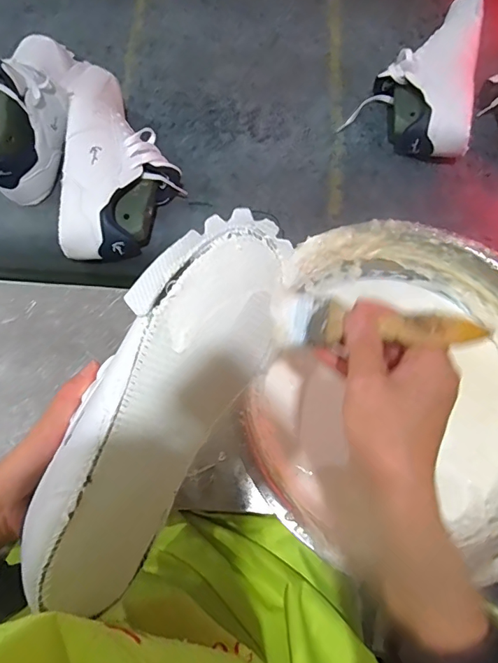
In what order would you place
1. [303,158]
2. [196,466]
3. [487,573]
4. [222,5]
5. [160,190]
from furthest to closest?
[222,5] → [303,158] → [160,190] → [196,466] → [487,573]

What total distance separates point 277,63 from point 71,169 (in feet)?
1.249

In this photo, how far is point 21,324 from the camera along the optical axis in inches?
20.60

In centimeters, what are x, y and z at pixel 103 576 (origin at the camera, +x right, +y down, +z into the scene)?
(-9.3, 15.6, 28.9)

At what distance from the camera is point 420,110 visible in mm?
597

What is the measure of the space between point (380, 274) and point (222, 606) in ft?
1.229

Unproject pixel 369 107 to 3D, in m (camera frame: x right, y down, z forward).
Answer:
(0.185, -0.343, 0.671)

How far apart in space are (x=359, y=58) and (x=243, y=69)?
0.615ft

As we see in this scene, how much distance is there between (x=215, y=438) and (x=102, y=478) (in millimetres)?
210

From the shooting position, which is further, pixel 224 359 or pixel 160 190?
pixel 160 190

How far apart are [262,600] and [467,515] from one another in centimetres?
21.0

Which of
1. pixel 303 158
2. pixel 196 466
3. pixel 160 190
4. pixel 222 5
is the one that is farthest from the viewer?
pixel 222 5

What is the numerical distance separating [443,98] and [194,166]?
0.349 m

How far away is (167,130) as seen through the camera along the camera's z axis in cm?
65.5

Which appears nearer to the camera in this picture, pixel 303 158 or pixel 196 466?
pixel 196 466

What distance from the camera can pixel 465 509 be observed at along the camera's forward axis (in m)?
0.435

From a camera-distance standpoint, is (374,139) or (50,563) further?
(374,139)

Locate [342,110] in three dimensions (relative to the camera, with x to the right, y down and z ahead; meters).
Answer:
(0.143, -0.338, 0.669)

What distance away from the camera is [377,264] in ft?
1.644

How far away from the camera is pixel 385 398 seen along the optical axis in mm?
246

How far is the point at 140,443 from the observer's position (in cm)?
28.3

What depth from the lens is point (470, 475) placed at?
0.457 meters

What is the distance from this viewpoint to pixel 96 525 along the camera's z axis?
280 millimetres
